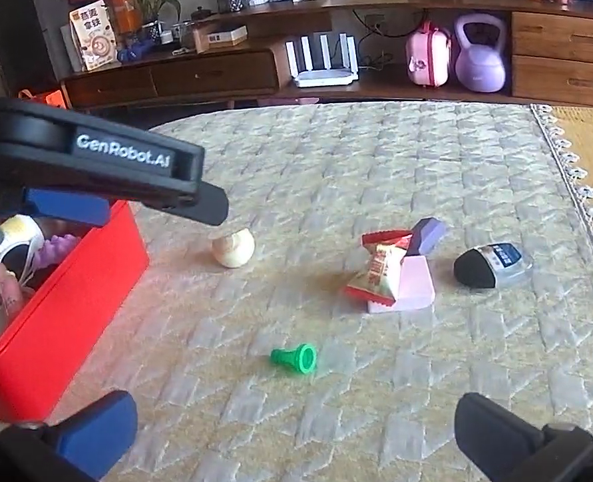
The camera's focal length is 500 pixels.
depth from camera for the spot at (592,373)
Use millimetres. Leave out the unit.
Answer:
232
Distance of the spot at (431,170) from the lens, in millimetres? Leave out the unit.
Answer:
448
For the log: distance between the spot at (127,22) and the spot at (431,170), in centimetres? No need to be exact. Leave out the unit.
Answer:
219
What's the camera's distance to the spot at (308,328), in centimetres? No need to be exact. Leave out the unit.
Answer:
30
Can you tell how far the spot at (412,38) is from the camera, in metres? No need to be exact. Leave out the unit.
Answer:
1.56
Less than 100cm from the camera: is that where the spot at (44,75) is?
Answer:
no
